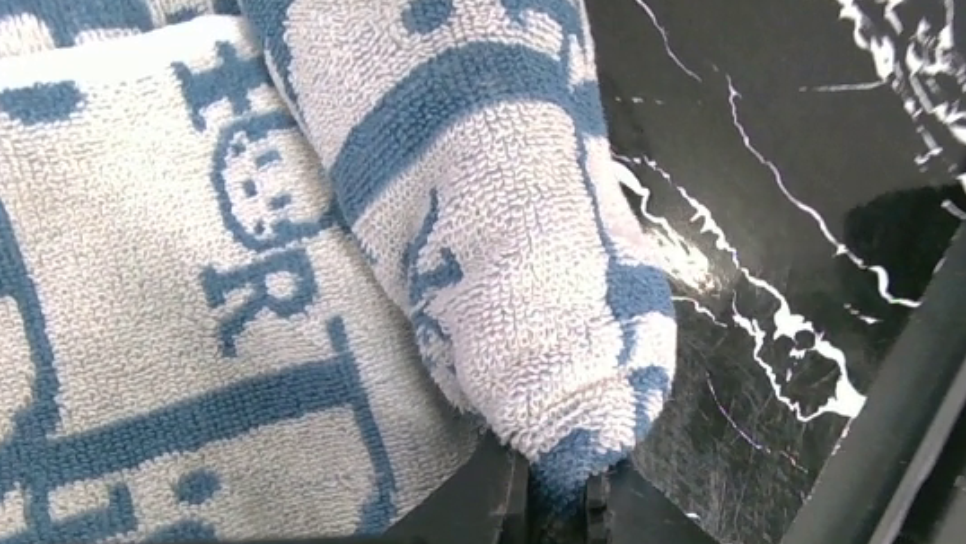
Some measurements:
How far do the fingertips need to slide left or right to match up with the patterned cloth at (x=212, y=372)?
(a) right: 6.9 cm (b) left: 6.9 cm
Answer: (b) left: 6.9 cm
